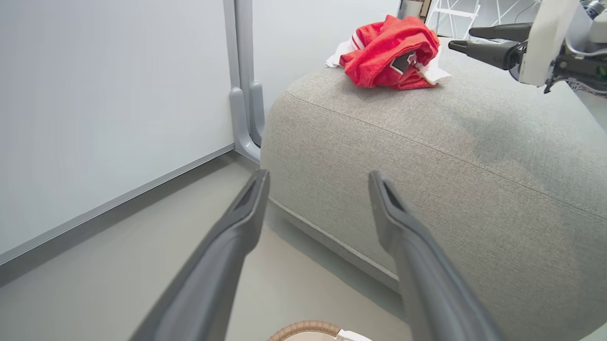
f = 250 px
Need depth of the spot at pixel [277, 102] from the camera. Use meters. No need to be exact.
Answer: Around 0.44 meters.
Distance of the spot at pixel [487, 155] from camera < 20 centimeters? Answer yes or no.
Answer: No.
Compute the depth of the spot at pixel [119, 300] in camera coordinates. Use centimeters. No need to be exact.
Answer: Around 43 centimeters.
